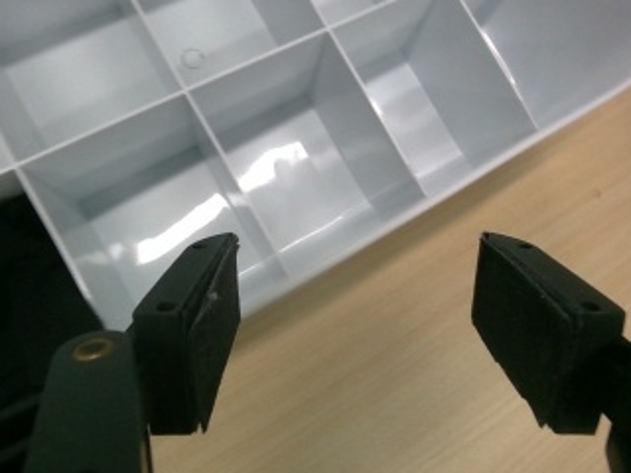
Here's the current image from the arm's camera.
- Could you figure out which of pixel [351, 265] and pixel [14, 322] is farther away? Format: JSON
- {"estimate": "pixel [351, 265]"}
- Is pixel [135, 205] more in the foreground than pixel [476, 190]? Format: JSON
- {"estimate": true}
- Need depth of pixel [430, 406] from the camera. I need it in cm. Format: JSON
- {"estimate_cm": 21.6}
- How far from pixel [135, 176] is pixel [135, 205]? I need it in cm. Format: JSON
- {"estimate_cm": 1.4}
- camera to pixel [135, 176] distance pls
I need it in cm. Format: JSON
- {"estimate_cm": 19.8}
- Estimate how far from the lens pixel [150, 83] is. I need it in cm. Format: JSON
- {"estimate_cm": 20.6}
- Estimate how far pixel [150, 83] lies from pixel [351, 265] in the physical scene. I need it in cm. Format: JSON
- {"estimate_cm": 13.3}
- How far off is pixel [430, 406] from pixel [476, 190]? I need it in cm. Format: JSON
- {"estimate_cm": 11.8}
